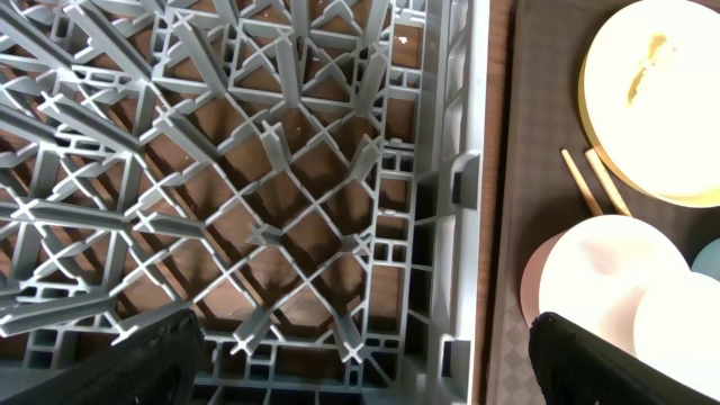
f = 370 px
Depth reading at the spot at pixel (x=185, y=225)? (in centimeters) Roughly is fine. approximately 22 centimetres
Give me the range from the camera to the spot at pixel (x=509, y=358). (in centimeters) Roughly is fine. approximately 28 centimetres
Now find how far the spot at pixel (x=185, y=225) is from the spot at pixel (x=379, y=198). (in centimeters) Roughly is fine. approximately 13 centimetres
